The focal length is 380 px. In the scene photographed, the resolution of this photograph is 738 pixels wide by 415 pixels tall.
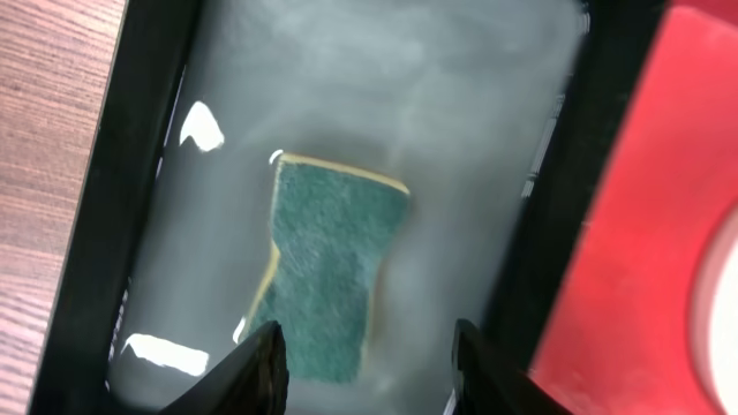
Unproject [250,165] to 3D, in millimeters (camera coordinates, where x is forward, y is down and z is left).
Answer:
(173, -20, 55)

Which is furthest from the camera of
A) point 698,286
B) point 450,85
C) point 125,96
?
point 698,286

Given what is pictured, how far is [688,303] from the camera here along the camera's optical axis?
20.6cm

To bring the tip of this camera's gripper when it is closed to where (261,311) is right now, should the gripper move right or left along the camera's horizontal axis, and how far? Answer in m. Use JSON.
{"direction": "left", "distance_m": 0.045}

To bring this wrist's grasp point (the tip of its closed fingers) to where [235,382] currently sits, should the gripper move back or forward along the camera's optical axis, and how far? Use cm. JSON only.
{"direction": "back", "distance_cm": 3.1}

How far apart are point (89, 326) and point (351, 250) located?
11.3 cm

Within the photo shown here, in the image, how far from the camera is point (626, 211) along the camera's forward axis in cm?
19.6

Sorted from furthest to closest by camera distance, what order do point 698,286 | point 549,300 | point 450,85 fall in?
point 698,286 > point 450,85 > point 549,300

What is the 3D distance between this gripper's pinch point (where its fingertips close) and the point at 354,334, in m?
0.070

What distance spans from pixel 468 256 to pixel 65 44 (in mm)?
208

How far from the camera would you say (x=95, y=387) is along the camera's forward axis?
6.70 inches

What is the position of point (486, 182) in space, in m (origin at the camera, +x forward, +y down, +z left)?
(0.186, -0.013, -0.058)

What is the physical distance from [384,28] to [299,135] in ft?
0.207

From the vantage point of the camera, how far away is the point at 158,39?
0.141 meters

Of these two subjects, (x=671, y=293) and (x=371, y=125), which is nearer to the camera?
(x=371, y=125)

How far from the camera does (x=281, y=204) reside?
0.152 meters

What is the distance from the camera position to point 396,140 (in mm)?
179

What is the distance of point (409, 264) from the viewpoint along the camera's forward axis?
0.187 m

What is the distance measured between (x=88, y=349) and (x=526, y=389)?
0.580ft

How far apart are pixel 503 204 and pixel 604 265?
68 millimetres

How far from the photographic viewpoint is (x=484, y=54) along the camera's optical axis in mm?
178

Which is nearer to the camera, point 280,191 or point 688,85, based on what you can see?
point 280,191

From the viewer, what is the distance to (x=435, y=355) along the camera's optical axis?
19.4cm

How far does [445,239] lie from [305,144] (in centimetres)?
8.3

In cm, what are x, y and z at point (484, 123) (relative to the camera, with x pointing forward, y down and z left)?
(18.2, -4.1, -5.6)

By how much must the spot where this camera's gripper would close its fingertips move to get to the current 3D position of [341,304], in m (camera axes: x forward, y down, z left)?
(0.065, 0.008, 0.011)

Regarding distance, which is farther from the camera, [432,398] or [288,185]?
[432,398]
